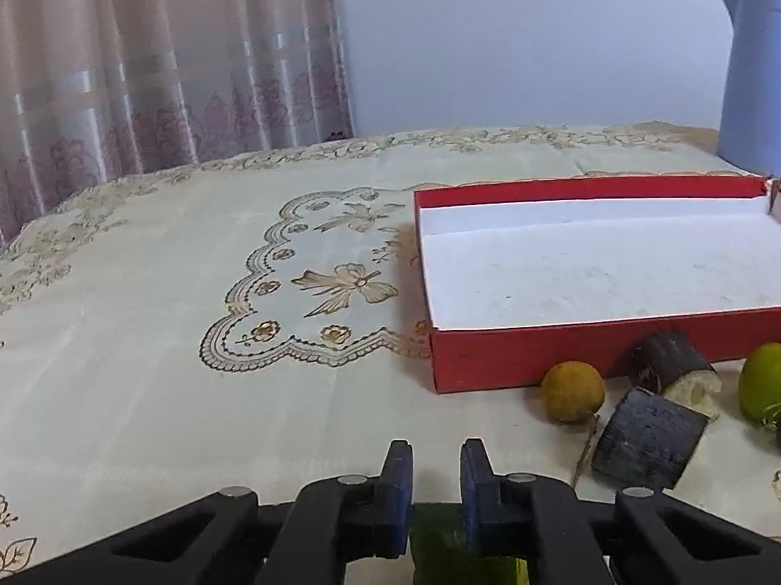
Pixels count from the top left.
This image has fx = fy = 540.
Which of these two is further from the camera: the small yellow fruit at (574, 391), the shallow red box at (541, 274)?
When the small yellow fruit at (574, 391) and the shallow red box at (541, 274) are compared by camera distance, the farther is the shallow red box.
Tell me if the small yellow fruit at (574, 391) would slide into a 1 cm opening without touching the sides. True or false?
False
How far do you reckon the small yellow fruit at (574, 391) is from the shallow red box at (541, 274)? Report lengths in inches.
From the small yellow fruit at (574, 391) to the shallow red box at (541, 274) it is 5.1 in.
